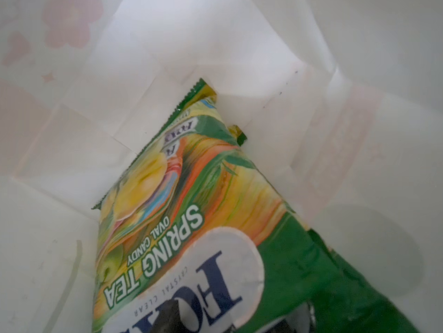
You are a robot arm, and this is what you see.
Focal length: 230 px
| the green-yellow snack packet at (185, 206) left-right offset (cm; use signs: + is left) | 1.5 |
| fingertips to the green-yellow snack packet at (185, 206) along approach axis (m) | 0.037 |
